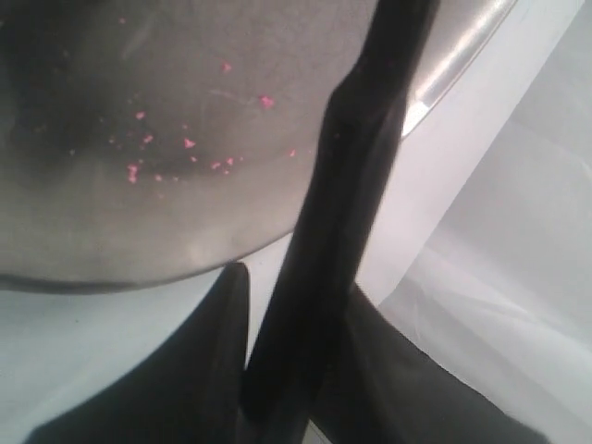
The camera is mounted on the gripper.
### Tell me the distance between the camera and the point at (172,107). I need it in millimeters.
109 millimetres

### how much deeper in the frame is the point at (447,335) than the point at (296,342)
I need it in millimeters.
625 millimetres

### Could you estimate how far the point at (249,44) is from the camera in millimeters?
117 millimetres

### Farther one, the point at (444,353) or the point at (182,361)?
The point at (444,353)

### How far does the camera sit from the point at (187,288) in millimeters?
162 millimetres

